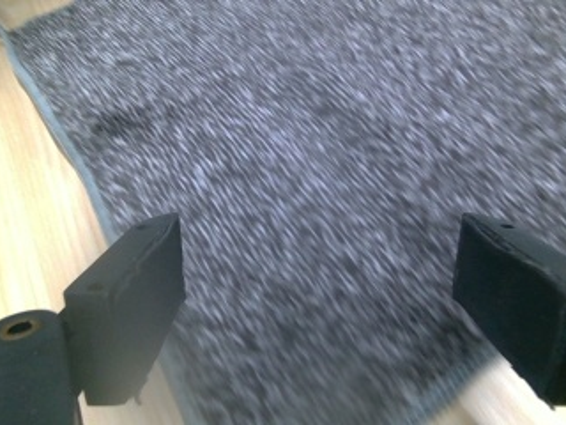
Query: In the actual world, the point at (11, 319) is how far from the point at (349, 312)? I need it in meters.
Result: about 0.089 m
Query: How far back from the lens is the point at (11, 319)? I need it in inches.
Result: about 2.5 in
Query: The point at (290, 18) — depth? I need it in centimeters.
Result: about 19.8 cm
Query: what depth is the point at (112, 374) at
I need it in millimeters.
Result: about 67 mm
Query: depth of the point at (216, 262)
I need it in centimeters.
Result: about 13.5 cm
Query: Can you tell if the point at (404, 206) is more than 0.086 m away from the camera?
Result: yes
